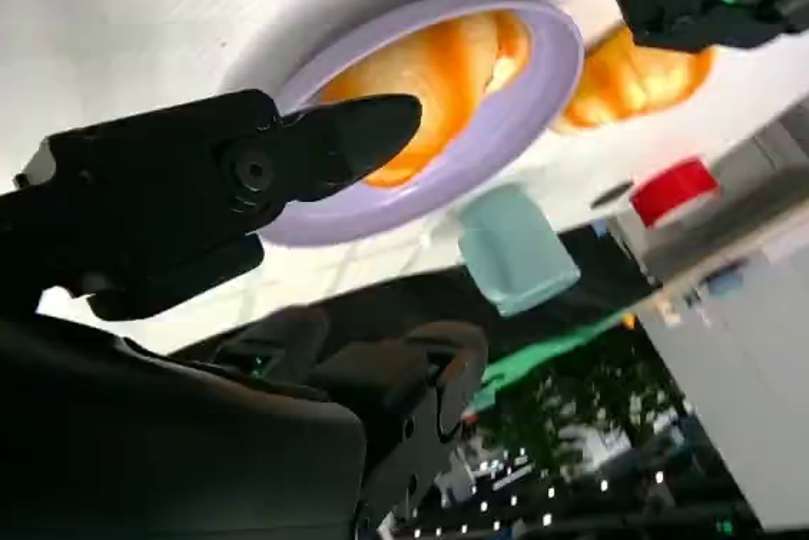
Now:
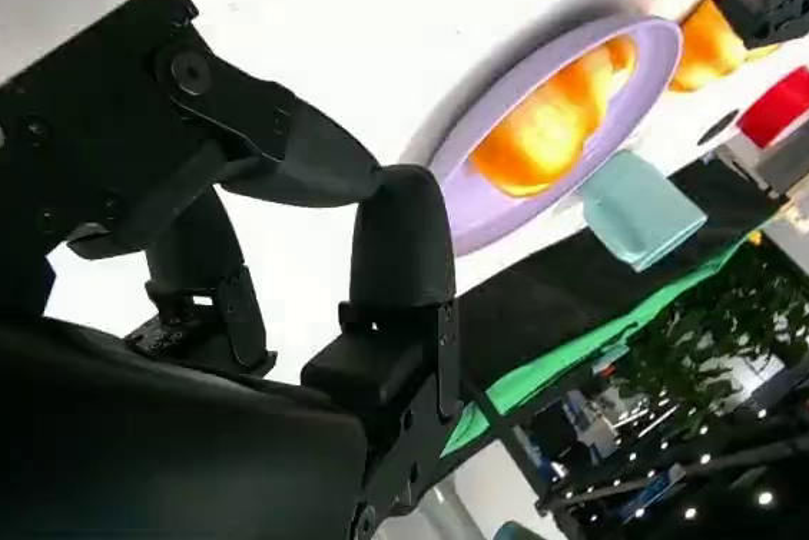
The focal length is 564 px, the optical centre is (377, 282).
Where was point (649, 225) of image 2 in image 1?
[520, 267]
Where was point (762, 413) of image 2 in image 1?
[604, 485]
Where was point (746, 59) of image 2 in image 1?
[645, 107]
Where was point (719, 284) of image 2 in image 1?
[591, 358]
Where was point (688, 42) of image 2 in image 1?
[589, 64]
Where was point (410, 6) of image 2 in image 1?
out of view
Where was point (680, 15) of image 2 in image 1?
[591, 41]
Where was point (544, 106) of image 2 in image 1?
[409, 67]
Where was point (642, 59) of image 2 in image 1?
[537, 64]
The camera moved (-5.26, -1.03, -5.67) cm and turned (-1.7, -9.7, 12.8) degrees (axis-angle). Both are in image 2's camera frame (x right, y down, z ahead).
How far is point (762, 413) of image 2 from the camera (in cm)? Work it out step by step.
Match in image 1: (604, 485)
Lens distortion: small
Without the rotation = (604, 485) rotated by (1.7, 9.7, -12.8) degrees = (763, 414)
Disparity in x = 763 - 762 = 1 px, too small to triangulate
Estimated depth ≈ 426.6 cm
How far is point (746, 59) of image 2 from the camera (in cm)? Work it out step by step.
Match in image 1: (645, 107)
Lens distortion: small
Without the rotation = (645, 107) rotated by (1.7, 9.7, -12.8) degrees = (722, -2)
Disparity in y = -2 - 59 = -61 px
Pixels from centre = -2 - 282 = -284 px
Depth = (focal length · move down - pixels from centre · move ahead) / disparity = (564 · (-1.03) - (-284) · (-5.67)) / (-61) = (-580.92 - 1610.28) / (-61) = -2191.2 / (-61) = 35.9 cm
